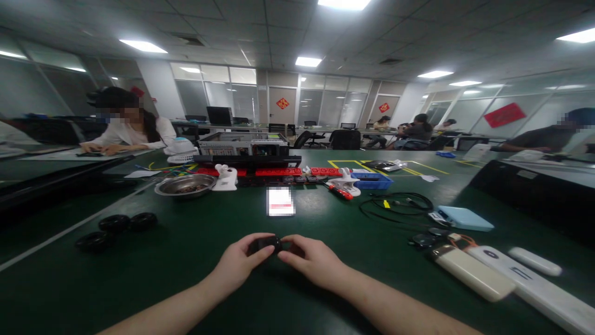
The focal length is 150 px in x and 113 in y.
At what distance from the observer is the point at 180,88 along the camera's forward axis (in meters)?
4.47

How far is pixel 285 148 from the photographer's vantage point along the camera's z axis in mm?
687

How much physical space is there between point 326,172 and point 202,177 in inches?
19.01

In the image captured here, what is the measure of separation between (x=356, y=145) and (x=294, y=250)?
1882mm

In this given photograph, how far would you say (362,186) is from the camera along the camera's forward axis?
58.0 cm

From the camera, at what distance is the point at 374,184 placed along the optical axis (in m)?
0.58

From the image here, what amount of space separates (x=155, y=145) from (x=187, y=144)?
49.7 cm

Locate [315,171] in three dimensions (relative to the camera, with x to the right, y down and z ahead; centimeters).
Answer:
(8.9, 0.9, 63.2)

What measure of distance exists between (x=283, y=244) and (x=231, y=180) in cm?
37.3

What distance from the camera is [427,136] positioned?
3.26m

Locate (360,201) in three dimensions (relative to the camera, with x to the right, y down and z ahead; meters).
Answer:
(0.222, 0.144, 0.491)

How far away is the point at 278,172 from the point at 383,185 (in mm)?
435

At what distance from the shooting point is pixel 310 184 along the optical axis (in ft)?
1.99

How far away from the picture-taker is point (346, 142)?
1.88 metres

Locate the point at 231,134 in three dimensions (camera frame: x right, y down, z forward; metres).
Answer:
(-0.453, -0.333, 1.030)

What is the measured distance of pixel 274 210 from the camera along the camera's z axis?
41.4 centimetres

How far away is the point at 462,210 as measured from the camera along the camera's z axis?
44.0 cm
